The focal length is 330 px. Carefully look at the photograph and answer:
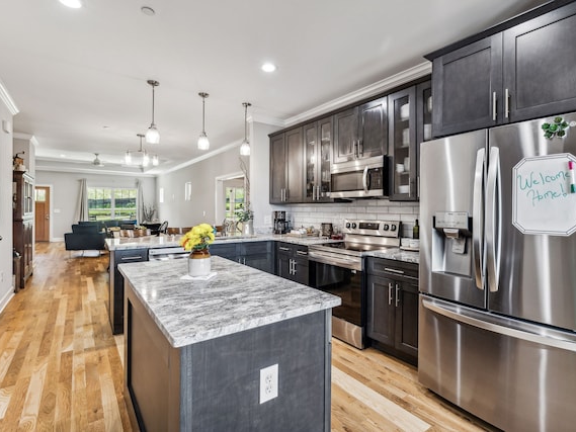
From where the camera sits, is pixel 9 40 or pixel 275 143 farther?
pixel 275 143

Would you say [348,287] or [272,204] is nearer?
[348,287]

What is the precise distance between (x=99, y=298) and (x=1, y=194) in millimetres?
1690

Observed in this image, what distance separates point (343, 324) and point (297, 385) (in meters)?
1.87

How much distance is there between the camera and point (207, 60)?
2979mm

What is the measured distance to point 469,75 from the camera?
6.67 feet

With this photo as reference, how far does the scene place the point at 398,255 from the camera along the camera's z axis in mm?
2637

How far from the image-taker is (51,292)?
479cm

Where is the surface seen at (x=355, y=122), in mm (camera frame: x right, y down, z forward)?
(730, -998, 3468)

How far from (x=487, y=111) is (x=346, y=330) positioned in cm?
212

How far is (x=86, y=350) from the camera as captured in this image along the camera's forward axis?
2.91 metres

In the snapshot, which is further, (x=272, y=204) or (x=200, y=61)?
(x=272, y=204)

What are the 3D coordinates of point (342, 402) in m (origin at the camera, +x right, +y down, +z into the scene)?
(0.36, 1.22, 2.12)

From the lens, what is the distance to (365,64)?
298cm

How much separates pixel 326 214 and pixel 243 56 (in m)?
2.21

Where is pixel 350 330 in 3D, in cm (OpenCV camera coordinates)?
(58, 105, 297)

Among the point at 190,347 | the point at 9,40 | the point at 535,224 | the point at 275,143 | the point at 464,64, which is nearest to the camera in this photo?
the point at 190,347

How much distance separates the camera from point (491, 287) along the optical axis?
1781 mm

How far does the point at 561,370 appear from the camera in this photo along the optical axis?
1.55 m

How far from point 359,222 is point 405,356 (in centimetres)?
152

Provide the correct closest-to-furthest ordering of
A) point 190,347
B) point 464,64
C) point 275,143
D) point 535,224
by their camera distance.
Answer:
1. point 190,347
2. point 535,224
3. point 464,64
4. point 275,143

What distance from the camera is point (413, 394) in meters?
2.20

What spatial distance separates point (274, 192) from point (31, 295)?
3.63 metres
